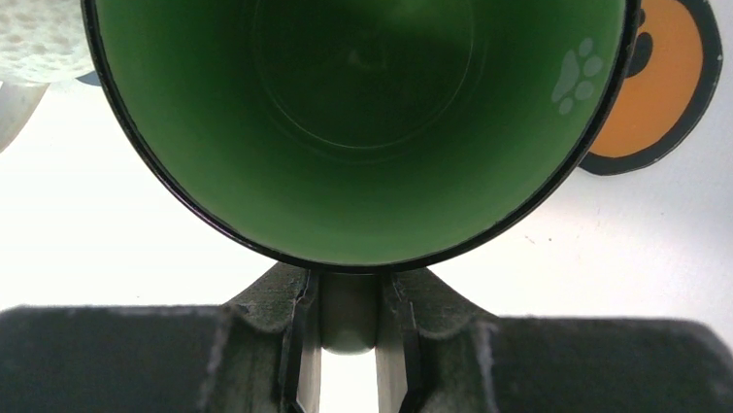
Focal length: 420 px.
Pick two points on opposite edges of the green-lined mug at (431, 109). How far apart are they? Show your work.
Physical span ~ 9.5 cm
Edges: (114, 109), (608, 109)
Span in pixels = 608 - 114 = 494 px
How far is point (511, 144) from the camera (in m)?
0.10
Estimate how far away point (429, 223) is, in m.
0.10
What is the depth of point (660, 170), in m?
0.20
